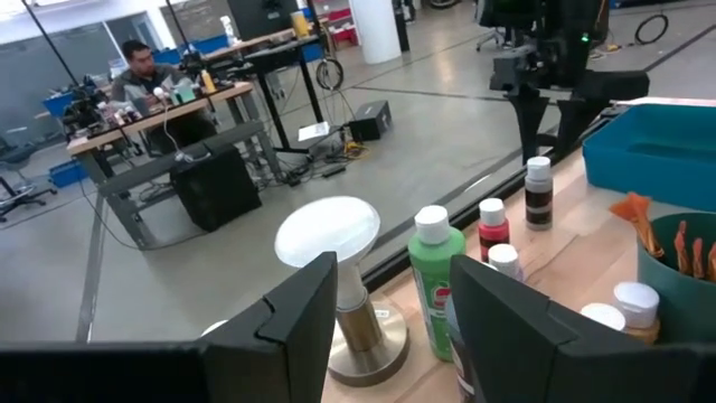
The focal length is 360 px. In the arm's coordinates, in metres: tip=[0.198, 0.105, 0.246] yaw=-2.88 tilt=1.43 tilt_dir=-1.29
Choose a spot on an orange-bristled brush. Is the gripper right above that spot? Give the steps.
Orange-bristled brush: at (697, 259)
Spot straight below the gripper: below the picture
Offset right in the picture ≈ 0.189 m
Offset up in the picture ≈ 0.098 m
Picture right, in the arm's axes = (cos(yaw), sin(yaw)) = (cos(-2.88), sin(-2.88)) = (-0.966, -0.259)
Picture up, in the arm's axes = (-sin(yaw), cos(yaw)) = (0.259, -0.966)
Move = offset right * picture right + offset up * picture up = 0.189 * (-0.966, -0.259) + 0.098 * (0.259, -0.966) = (-0.157, -0.144) m
Target = tip + move = (0.198, 0.105) + (-0.157, -0.144) = (0.041, -0.039) m
Length of the move = sqrt((-0.157)^2 + (-0.144)^2) = 0.213 m
Lined up (within 0.02 m)? 0.213 >= 0.02, so no
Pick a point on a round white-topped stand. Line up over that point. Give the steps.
Round white-topped stand: at (333, 225)
Spot straight below the gripper: below the picture
Offset right in the picture ≈ -0.049 m
Offset up in the picture ≈ 0.180 m
Picture right, in the arm's axes = (cos(yaw), sin(yaw)) = (cos(-2.88), sin(-2.88)) = (-0.966, -0.259)
Picture up, in the arm's axes = (-sin(yaw), cos(yaw)) = (0.259, -0.966)
Move = offset right * picture right + offset up * picture up = -0.049 * (-0.966, -0.259) + 0.180 * (0.259, -0.966) = (0.094, -0.161) m
Target = tip + move = (0.198, 0.105) + (0.094, -0.161) = (0.292, -0.056) m
Length of the move = sqrt(0.094^2 + (-0.161)^2) = 0.186 m
Lined up to begin with (within 0.02 m)? 0.186 >= 0.02, so no
